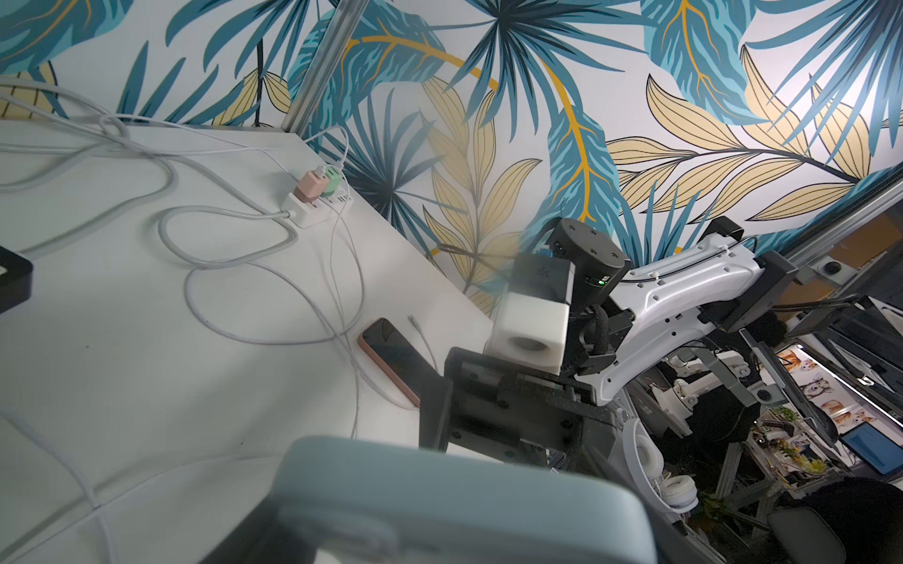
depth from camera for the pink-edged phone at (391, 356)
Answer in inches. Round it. 18 inches
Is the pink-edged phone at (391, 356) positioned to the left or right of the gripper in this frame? left
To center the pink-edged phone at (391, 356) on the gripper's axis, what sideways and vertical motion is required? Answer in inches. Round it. left by 3 inches, down by 9 inches
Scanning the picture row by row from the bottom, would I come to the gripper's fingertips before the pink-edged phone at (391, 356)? yes
